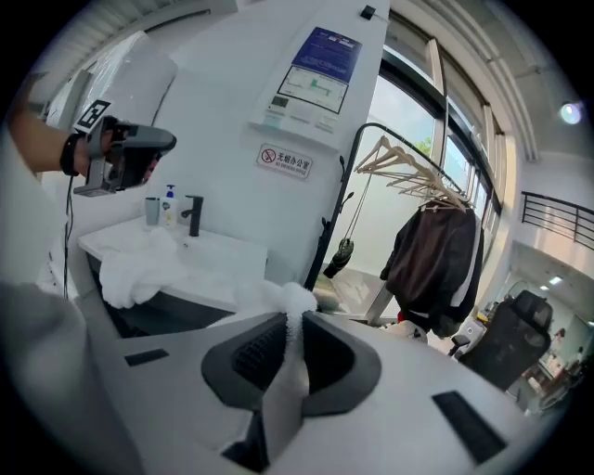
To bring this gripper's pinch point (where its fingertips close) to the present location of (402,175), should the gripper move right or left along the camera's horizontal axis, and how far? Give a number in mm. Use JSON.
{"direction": "right", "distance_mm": 532}

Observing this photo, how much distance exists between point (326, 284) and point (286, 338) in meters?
1.224

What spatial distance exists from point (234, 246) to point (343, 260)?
0.494 metres

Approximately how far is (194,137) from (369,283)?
171.5 cm

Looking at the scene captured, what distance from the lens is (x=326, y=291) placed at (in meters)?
1.261

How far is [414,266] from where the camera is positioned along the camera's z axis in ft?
2.462

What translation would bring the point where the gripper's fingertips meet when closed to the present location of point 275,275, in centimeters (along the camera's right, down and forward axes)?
(-11.6, 13.4, 62.8)

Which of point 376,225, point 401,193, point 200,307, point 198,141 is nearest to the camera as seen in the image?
point 200,307

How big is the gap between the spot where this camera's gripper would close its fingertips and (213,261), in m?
0.444

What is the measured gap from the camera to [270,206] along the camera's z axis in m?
0.645

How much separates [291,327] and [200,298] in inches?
11.91

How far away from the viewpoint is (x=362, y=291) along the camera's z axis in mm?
1296

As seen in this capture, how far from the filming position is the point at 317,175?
62.1 centimetres

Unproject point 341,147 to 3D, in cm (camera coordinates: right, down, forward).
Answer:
(19.6, -42.6, 55.3)

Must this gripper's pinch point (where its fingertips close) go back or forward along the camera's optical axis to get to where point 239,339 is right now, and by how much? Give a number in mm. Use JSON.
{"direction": "back", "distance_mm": 48}

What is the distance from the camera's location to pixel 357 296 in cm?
131.2

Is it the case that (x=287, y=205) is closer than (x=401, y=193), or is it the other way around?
(x=287, y=205)

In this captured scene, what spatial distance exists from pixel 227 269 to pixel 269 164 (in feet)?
1.598

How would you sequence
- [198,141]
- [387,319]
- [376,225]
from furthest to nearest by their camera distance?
1. [387,319]
2. [376,225]
3. [198,141]

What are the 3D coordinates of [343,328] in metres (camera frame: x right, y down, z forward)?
(0.028, 0.054, 0.075)

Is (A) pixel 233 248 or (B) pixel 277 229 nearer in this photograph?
(A) pixel 233 248

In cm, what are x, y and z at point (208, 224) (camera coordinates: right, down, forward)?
(-45.1, -7.8, 63.1)

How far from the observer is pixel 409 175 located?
54.7cm

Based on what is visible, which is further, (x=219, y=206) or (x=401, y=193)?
(x=401, y=193)

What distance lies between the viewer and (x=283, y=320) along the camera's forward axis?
0.302 ft

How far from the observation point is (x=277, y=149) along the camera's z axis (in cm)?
57.7

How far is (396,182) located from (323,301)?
1147 millimetres
